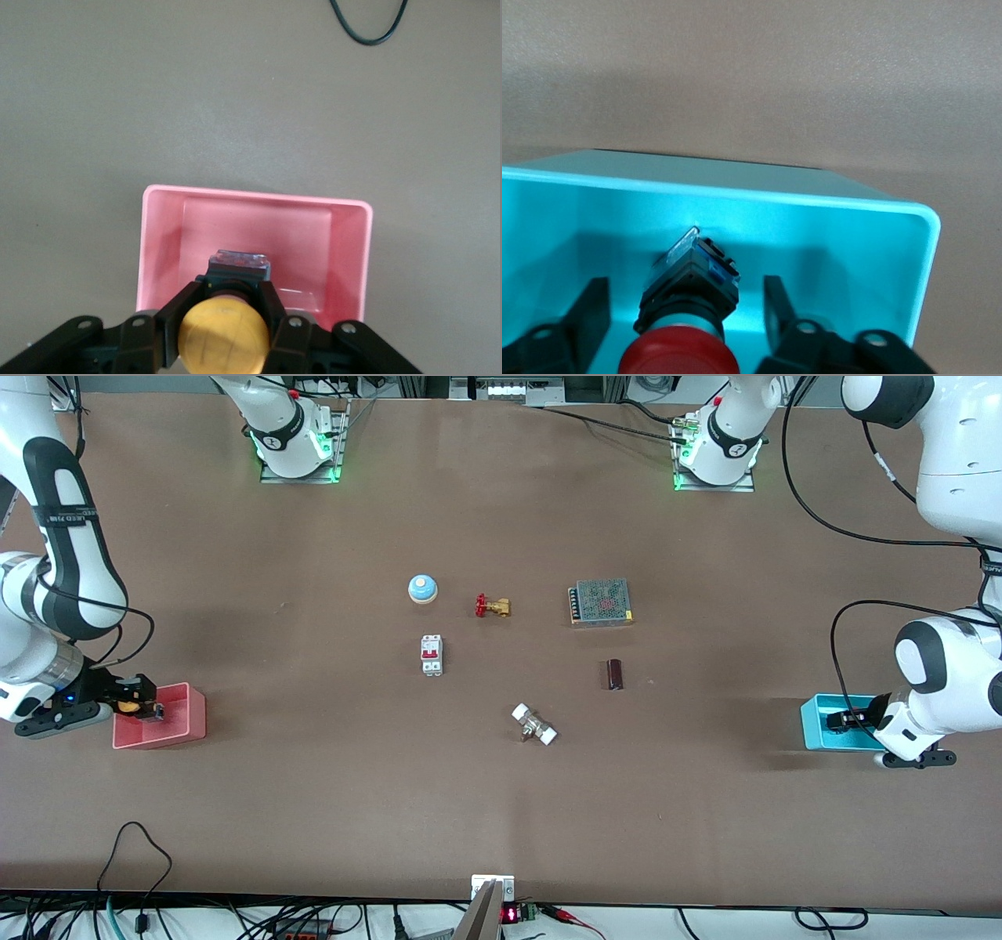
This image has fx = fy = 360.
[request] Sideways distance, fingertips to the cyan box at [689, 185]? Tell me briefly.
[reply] 0.4 centimeters to the right, roughly.
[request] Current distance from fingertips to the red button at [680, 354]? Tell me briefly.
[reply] 6.2 centimeters from the fingertips.
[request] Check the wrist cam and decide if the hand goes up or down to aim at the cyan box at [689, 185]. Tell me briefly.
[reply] Shift up, then it points at the cyan box at [689, 185].
